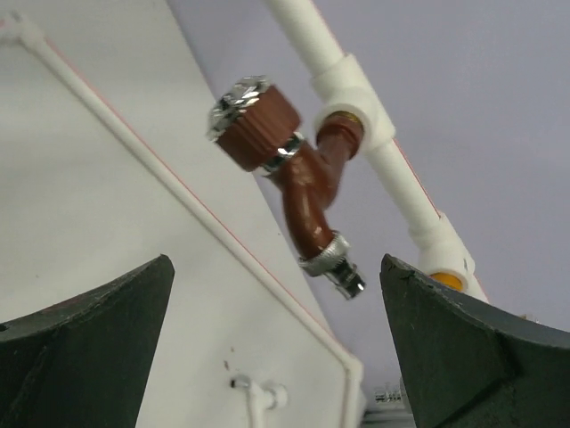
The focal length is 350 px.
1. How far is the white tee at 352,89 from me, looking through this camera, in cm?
22.2 cm
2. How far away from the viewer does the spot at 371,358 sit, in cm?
81.6 cm
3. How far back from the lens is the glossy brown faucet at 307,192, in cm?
15.8 cm
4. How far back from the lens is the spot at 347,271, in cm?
15.3 cm
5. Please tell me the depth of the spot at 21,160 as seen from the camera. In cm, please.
42.2 cm
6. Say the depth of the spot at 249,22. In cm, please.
71.3 cm
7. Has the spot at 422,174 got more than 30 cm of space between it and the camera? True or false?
true
